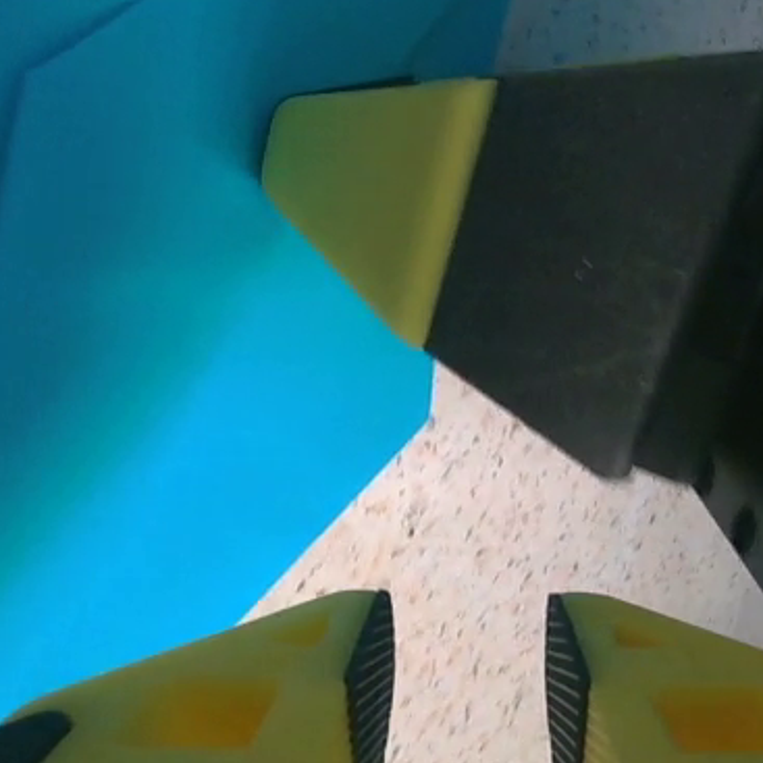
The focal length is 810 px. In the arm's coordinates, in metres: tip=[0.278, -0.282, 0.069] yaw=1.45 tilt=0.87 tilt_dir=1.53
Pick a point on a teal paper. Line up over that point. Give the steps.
Teal paper: at (150, 396)
Going straight down, the gripper lands at: (185, 450)
Error right in the picture ≈ -0.004 m
Error up in the picture ≈ 0.012 m
Picture right, in the arm's axes = (cos(yaw), sin(yaw)) = (cos(1.45), sin(1.45)) = (0.121, 0.993)
Picture up, in the arm's axes = (-sin(yaw), cos(yaw)) = (-0.993, 0.121)
Move = error right × picture right + error up × picture up = -0.004 × (0.121, 0.993) + 0.012 × (-0.993, 0.121) = (-0.012, -0.003) m
Target = tip + move = (0.278, -0.282) + (-0.012, -0.003) = (0.266, -0.285) m
Length of the move = √((-0.012)² + (-0.003)²) = 0.012 m
Lined up before the move (within 0.02 m)? 0.012 < 0.02, so yes
